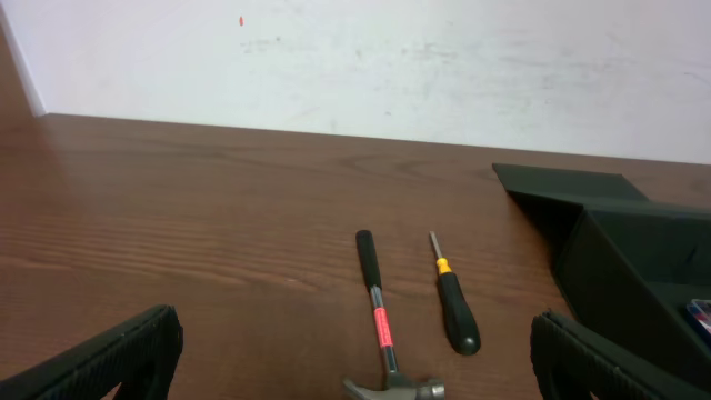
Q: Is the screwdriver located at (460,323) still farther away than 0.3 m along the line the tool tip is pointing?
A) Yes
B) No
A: B
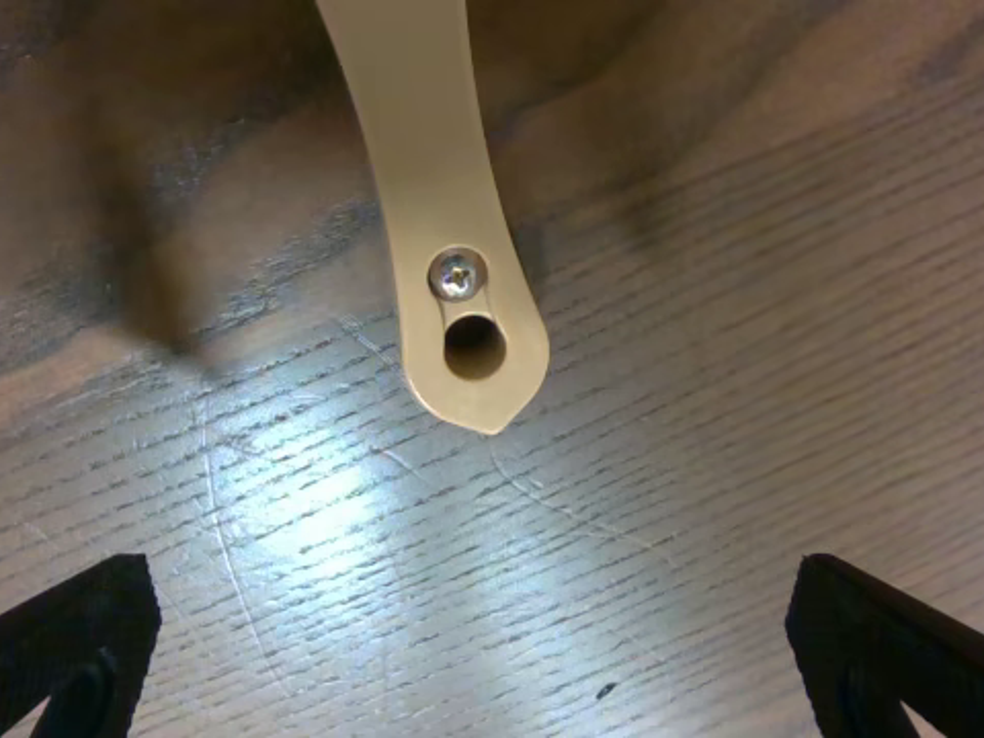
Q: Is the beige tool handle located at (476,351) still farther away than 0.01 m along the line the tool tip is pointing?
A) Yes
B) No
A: A
